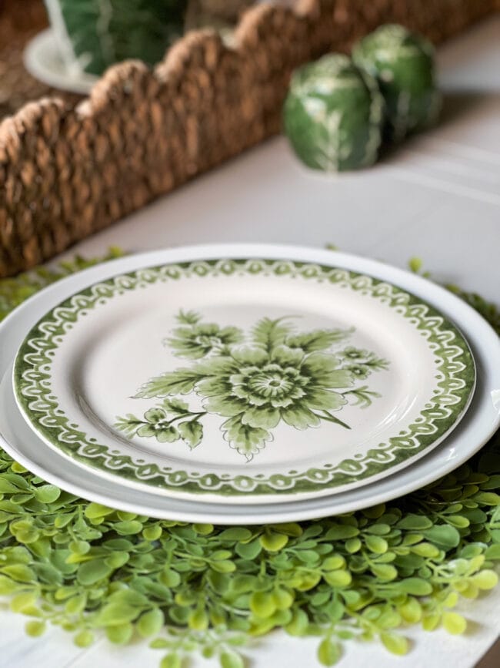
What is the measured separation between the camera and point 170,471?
1.32 feet

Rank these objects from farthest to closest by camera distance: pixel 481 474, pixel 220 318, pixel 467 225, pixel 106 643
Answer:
pixel 467 225
pixel 220 318
pixel 481 474
pixel 106 643

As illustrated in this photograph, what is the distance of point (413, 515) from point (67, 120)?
413 millimetres

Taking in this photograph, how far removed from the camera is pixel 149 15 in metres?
0.84

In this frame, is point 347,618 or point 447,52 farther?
point 447,52

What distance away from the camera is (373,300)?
544mm

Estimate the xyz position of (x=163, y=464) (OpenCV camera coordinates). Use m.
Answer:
(-0.04, 0.06, 0.41)

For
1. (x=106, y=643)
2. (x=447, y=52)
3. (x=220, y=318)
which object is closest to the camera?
(x=106, y=643)

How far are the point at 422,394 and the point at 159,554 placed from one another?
15 centimetres

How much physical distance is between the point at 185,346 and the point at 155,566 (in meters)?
0.15

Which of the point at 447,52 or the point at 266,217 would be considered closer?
the point at 266,217

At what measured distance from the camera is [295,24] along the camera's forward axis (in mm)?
896

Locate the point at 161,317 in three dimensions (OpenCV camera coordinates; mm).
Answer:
(-53, -10, 551)

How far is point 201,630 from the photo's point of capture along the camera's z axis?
378mm

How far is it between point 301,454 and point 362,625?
0.27ft

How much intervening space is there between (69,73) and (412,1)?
432mm

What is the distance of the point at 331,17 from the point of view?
950 millimetres

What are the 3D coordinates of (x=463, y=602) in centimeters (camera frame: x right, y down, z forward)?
(9, 12, 40)

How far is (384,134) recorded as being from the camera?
34.8 inches

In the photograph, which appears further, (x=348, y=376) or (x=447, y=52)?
(x=447, y=52)

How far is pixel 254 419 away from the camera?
45 cm

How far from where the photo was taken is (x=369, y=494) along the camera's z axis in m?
0.40

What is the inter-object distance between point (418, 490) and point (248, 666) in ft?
0.42
